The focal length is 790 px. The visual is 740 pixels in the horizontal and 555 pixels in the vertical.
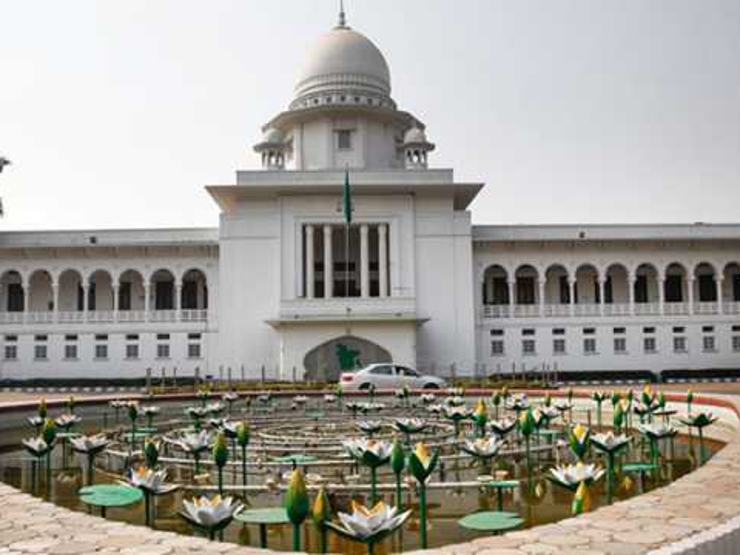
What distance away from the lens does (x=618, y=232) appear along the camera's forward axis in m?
37.6

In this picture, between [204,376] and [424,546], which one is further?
[204,376]

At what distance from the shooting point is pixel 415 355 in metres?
33.1

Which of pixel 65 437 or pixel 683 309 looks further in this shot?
pixel 683 309

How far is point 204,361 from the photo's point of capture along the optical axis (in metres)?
35.4

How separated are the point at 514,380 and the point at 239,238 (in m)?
13.2

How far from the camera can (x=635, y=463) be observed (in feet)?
36.2

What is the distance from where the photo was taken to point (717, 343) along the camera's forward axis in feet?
122

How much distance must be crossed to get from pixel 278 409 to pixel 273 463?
9628 millimetres

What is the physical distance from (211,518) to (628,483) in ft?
19.9

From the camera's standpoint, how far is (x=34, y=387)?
33.7 meters

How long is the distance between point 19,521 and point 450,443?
7.68 m

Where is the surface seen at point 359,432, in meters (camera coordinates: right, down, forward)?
(-0.18, 2.81, 14.37)

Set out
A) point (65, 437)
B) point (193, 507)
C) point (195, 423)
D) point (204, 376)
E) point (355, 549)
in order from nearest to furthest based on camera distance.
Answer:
1. point (193, 507)
2. point (355, 549)
3. point (65, 437)
4. point (195, 423)
5. point (204, 376)

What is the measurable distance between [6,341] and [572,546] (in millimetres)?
36373

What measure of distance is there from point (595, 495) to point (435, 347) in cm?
2567

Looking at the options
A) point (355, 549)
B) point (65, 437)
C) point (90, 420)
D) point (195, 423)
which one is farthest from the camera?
point (90, 420)

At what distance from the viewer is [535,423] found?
1112cm

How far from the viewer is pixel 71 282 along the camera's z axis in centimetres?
3876

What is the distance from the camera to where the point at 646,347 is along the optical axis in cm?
3694

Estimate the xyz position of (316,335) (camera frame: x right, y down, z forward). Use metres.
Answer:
(-2.20, 2.39, 32.72)

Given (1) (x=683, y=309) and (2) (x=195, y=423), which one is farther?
(1) (x=683, y=309)

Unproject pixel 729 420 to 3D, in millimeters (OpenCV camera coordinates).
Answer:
(6228, 2469, 13954)
